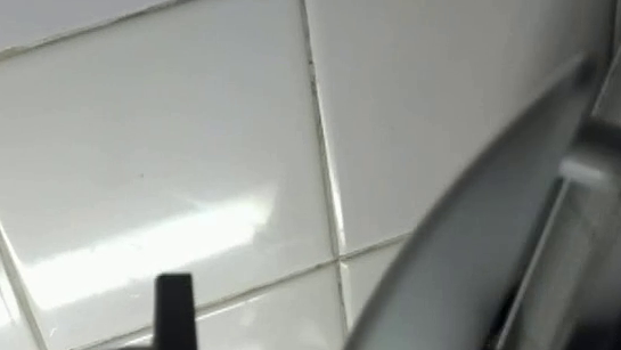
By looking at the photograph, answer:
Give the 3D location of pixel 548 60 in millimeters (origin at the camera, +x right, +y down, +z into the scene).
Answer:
(81, -39, 312)

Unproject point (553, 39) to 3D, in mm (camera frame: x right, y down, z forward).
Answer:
(81, -46, 309)

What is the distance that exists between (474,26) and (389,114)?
0.128ft

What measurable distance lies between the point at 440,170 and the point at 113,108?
125 millimetres

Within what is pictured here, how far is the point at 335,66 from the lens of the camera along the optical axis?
0.908ft

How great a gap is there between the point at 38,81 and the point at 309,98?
3.48 inches

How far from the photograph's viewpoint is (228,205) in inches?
11.19

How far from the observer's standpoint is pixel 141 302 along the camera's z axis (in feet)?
0.945

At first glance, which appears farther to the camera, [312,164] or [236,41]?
[312,164]

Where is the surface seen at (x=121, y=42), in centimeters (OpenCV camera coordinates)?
(-5.6, -3.9, 24.3)

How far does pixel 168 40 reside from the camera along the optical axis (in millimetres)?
249

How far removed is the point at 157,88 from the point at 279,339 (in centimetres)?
11.8

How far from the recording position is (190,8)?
0.247m

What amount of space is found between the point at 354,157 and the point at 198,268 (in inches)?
2.62

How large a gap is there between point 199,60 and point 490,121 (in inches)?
4.49

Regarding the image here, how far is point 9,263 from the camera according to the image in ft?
0.851

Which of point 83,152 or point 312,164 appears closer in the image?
point 83,152

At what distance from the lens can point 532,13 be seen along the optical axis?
30.0 centimetres

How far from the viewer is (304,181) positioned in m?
0.292

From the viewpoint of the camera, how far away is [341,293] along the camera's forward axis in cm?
32.4
